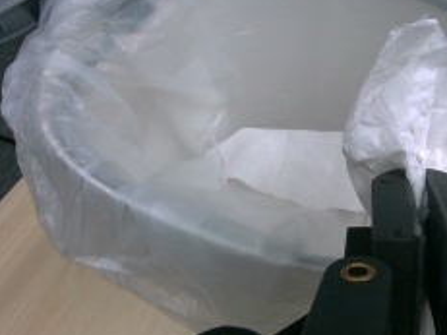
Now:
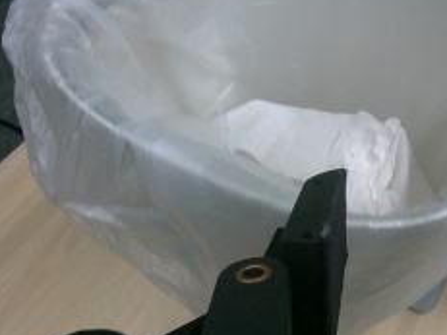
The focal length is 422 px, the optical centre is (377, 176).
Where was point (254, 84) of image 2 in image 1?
[244, 109]
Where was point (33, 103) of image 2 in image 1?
[36, 168]
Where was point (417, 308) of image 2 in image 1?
hidden
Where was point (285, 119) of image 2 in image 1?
[276, 144]
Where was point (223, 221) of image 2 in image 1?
[220, 273]
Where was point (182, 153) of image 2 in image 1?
[178, 214]
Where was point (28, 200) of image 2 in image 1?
[37, 229]
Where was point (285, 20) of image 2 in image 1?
[268, 47]
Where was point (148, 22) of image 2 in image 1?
[135, 72]
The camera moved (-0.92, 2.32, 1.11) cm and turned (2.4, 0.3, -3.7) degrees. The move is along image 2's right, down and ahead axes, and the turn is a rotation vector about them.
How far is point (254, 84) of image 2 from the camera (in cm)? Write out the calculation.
Match in image 1: (244, 109)
Lens distortion: small
Corrected for the turn = (244, 109) rotated by (-2.4, -0.3, 3.7) degrees = (246, 118)
Disparity in y = 118 - 84 = 34 px
Pixels from centre = 118 - 176 = -58 px
Depth = (focal length * move down - pixels from centre * move ahead) / disparity = (422 * 2.32 - (-58) * 1.11) / 34 = (979.04 - (-64.38)) / 34 = 1043.42 / 34 = 30.7 cm
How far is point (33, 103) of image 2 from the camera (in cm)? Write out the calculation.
Match in image 1: (36, 168)
Lens distortion: small
Corrected for the turn = (36, 168) rotated by (-2.4, -0.3, 3.7) degrees = (33, 164)
Disparity in y = 164 - 103 = 61 px
Pixels from centre = 164 - 176 = -12 px
Depth = (focal length * move down - pixels from centre * move ahead) / disparity = (422 * 2.32 - (-12) * 1.11) / 61 = (979.04 - (-13.32)) / 61 = 992.36 / 61 = 16.3 cm
